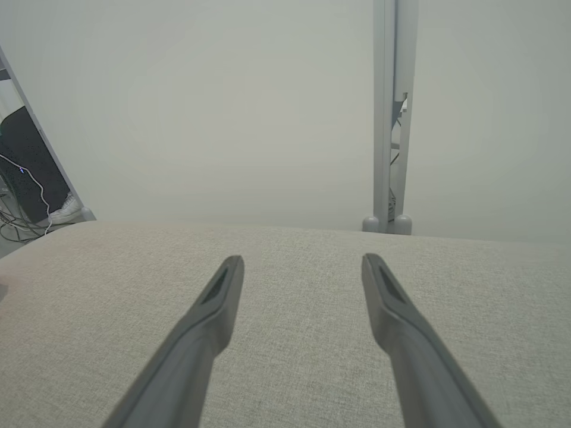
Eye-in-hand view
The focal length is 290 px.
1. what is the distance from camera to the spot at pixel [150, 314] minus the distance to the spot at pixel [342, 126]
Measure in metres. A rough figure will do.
-0.32
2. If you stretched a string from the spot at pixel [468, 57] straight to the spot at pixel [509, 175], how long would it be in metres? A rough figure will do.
0.23
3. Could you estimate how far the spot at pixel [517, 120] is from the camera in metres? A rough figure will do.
0.51
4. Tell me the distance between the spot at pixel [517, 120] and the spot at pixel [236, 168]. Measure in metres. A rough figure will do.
0.60
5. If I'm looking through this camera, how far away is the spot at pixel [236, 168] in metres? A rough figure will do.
0.77
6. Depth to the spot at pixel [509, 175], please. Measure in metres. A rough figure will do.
0.56
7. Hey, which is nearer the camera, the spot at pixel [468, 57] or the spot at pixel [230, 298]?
spot at pixel [230, 298]
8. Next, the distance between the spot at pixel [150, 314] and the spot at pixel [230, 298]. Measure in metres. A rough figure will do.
0.26
